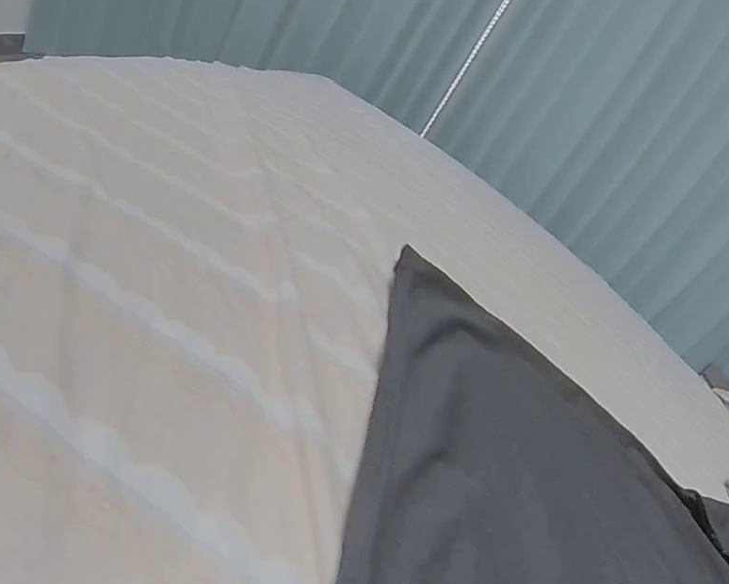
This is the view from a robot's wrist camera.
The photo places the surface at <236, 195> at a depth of 15.0 in.
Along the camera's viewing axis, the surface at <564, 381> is 18.5 in out.
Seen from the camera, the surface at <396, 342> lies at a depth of 12.6 in.
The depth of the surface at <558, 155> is 65.0 in.
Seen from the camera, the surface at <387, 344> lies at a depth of 12.3 in.
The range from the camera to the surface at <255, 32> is 65.9 in.
